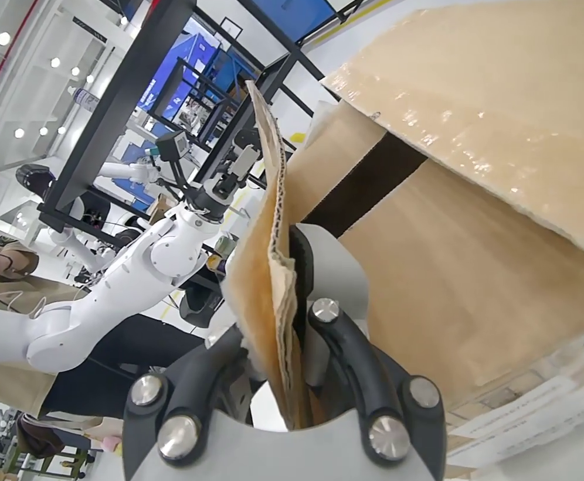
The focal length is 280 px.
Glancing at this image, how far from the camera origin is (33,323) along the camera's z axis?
53.8cm

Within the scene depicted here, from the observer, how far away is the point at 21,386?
28.49 inches

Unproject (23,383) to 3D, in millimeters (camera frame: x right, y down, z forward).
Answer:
(-708, 379, 725)

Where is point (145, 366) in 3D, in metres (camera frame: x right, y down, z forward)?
(-0.480, 0.418, 0.931)

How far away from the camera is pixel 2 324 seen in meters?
0.512

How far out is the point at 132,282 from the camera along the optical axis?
496mm

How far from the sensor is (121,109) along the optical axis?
2.782 ft

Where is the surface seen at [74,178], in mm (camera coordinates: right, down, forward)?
(-631, -171, 805)

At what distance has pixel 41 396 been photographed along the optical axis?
738 millimetres

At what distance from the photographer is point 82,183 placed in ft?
3.039

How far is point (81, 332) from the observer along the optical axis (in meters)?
0.536

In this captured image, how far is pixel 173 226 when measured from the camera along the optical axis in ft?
1.586
